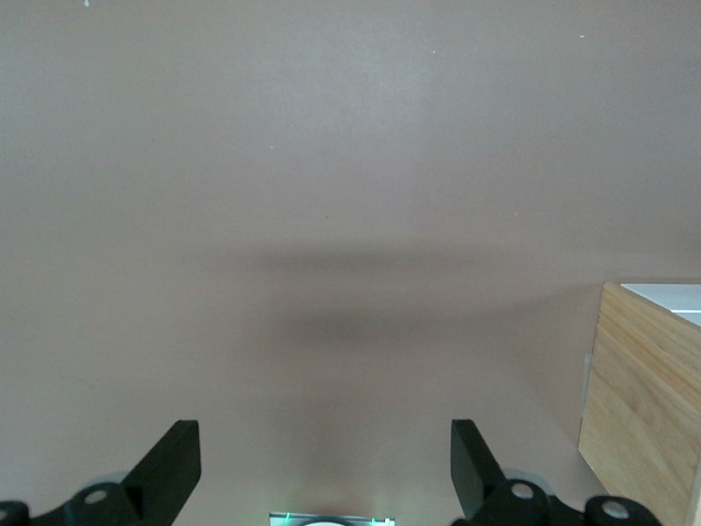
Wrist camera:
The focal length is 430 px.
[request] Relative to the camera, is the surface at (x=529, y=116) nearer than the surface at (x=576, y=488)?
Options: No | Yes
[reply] Yes
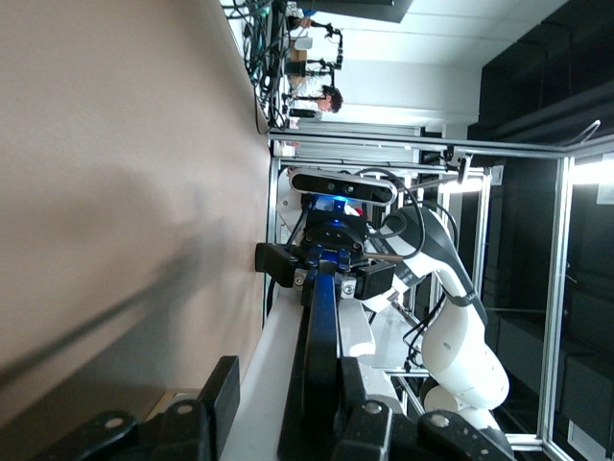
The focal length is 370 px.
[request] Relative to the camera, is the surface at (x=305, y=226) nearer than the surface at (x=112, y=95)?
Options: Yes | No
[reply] No
